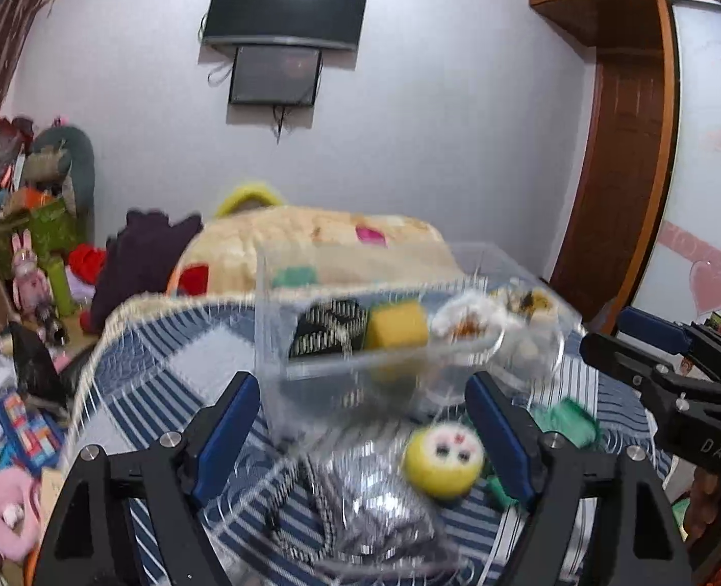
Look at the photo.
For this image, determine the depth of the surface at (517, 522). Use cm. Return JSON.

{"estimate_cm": 14.2}

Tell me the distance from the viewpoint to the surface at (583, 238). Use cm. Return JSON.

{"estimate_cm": 181.5}

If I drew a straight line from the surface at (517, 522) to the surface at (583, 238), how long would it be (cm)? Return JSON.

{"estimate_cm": 231.4}

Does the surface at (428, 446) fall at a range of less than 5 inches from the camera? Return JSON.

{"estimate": false}

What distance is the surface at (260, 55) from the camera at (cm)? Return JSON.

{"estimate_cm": 104.5}

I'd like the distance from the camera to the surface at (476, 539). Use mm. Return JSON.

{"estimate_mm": 135}

